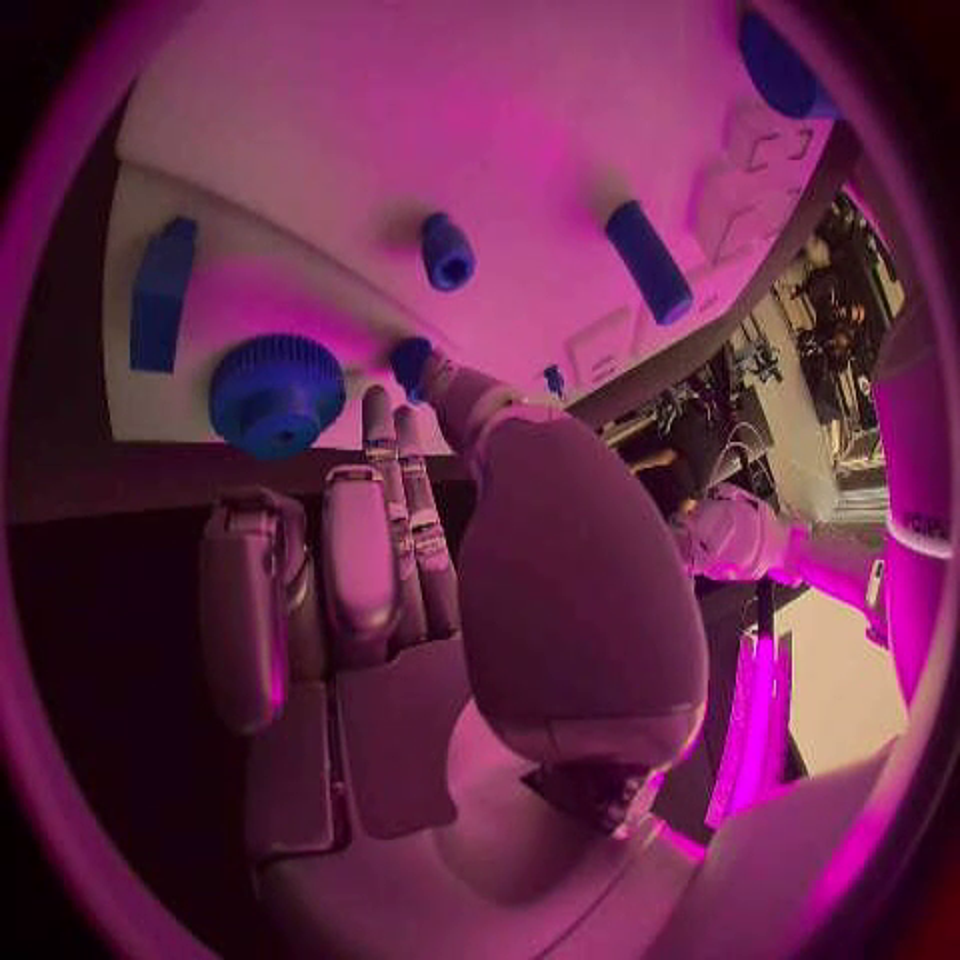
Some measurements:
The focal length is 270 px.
### Could you estimate how far the longer blue cylinder located at (649, 263) is from the camera? Use mm.
69

### farther from camera: the blue knurled wheel located at (277, 393) or the small blue peg located at (449, 249)?
blue knurled wheel

### How long is the small blue peg located at (449, 249) from one end to the other? Use mm.
19

### Any idea how far the longer blue cylinder located at (649, 263) is from the small blue peg located at (449, 249)? Use mm.
69

